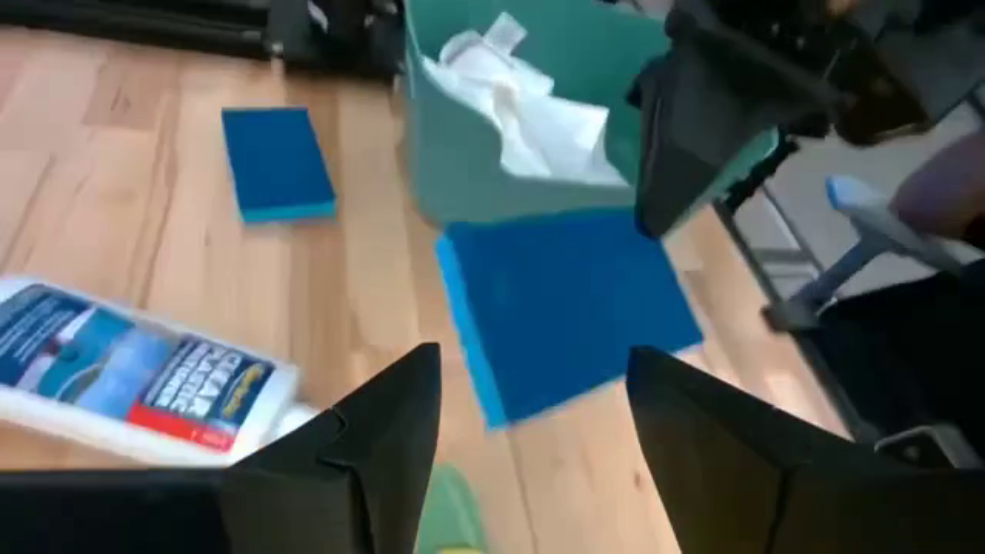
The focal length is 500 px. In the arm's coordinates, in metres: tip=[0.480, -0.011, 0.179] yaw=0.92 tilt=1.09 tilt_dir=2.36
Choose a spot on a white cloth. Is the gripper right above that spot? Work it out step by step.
White cloth: at (516, 100)
Going straight down, the gripper lands at: (505, 430)
Gap right in the image ≈ 0.027 m
Gap up in the image ≈ 0.295 m
Image right, in the arm's axes = (cos(yaw), sin(yaw)) = (cos(0.92), sin(0.92)) = (0.606, 0.796)
Image up, in the arm's axes = (-sin(yaw), cos(yaw)) = (-0.796, 0.606)
Move = gap right × image right + gap up × image up = 0.027 × (0.606, 0.796) + 0.295 × (-0.796, 0.606) = (-0.218, 0.200) m
Goal = tip + move = (0.480, -0.011) + (-0.218, 0.200) = (0.262, 0.189) m
Distance to move = √((-0.218)² + 0.200²) = 0.296 m
Lined up (within 0.02 m)? 0.296 ≥ 0.02, so no
